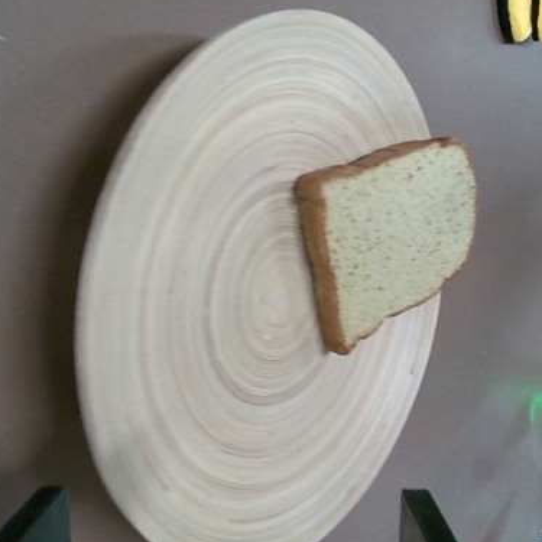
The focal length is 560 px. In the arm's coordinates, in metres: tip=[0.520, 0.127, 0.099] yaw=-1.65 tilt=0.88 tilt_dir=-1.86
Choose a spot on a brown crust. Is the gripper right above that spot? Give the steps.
Brown crust: pixel (311, 184)
Going straight down, the gripper lands at: (99, 427)
Error right in the image ≈ 0.153 m
Error up in the image ≈ 0.080 m
Image right, in the arm's axes = (cos(yaw), sin(yaw)) = (cos(-1.65), sin(-1.65)) = (-0.079, -0.997)
Image up, in the arm's axes = (-sin(yaw), cos(yaw)) = (0.997, -0.079)
Move = error right × image right + error up × image up = 0.153 × (-0.079, -0.997) + 0.080 × (0.997, -0.079) = (0.068, -0.159) m
Target = tip + move = (0.520, 0.127) + (0.068, -0.159) = (0.588, -0.032) m
Distance to move = √(0.068² + (-0.159)²) = 0.173 m
Lined up (within 0.02 m)? 0.173 ≥ 0.02, so no
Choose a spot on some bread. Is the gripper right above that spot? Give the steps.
Bread: pixel (388, 217)
Going straight down, the gripper lands at: (99, 427)
Error right in the image ≈ 0.209 m
Error up in the image ≈ 0.058 m
Image right, in the arm's axes = (cos(yaw), sin(yaw)) = (cos(-1.65), sin(-1.65)) = (-0.079, -0.997)
Image up, in the arm's axes = (-sin(yaw), cos(yaw)) = (0.997, -0.079)
Move = error right × image right + error up × image up = 0.209 × (-0.079, -0.997) + 0.058 × (0.997, -0.079) = (0.041, -0.213) m
Target = tip + move = (0.520, 0.127) + (0.041, -0.213) = (0.561, -0.086) m
Distance to move = √(0.041² + (-0.213)²) = 0.217 m
Lined up (within 0.02 m)? 0.217 ≥ 0.02, so no
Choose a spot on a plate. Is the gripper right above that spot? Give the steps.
Plate: pixel (240, 437)
Going straight down, the gripper lands at: (99, 427)
Error right in the image ≈ 0.096 m
Error up in the image ≈ -0.053 m
Image right, in the arm's axes = (cos(yaw), sin(yaw)) = (cos(-1.65), sin(-1.65)) = (-0.079, -0.997)
Image up, in the arm's axes = (-sin(yaw), cos(yaw)) = (0.997, -0.079)
Move = error right × image right + error up × image up = 0.096 × (-0.079, -0.997) + (-0.053) × (0.997, -0.079) = (-0.060, -0.092) m
Target = tip + move = (0.520, 0.127) + (-0.060, -0.092) = (0.460, 0.035) m
Distance to move = √((-0.060)² + (-0.092)²) = 0.110 m
Lined up (within 0.02 m)? 0.110 ≥ 0.02, so no
